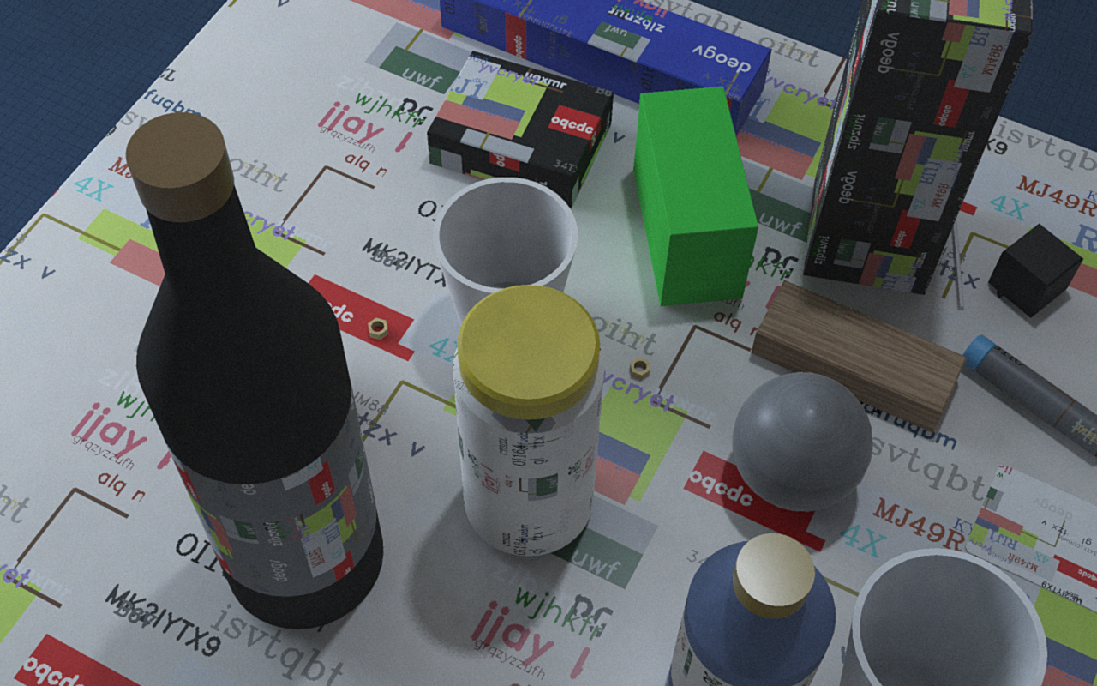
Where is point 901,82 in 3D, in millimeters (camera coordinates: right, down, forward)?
(159, -118, 650)

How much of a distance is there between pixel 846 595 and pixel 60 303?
435 mm

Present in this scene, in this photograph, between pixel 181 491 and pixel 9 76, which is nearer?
pixel 181 491

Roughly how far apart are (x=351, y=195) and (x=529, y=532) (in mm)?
247

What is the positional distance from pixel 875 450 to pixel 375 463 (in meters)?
0.252

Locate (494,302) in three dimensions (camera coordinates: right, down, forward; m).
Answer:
(-0.022, -0.017, 0.596)

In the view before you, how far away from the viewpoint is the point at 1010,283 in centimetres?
76.9

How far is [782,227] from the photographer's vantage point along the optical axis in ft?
2.634

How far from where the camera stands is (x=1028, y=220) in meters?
0.807

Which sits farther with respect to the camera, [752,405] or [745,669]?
[752,405]

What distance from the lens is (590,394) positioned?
593mm

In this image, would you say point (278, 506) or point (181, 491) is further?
point (181, 491)

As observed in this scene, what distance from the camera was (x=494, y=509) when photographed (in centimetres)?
65.5

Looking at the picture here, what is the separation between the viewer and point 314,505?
0.579 metres

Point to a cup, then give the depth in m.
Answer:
(503, 239), 0.751 m

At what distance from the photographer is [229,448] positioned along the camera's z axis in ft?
1.717

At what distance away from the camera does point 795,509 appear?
683mm

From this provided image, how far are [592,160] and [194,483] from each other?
0.346m

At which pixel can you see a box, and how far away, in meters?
(909,135), 0.678 meters
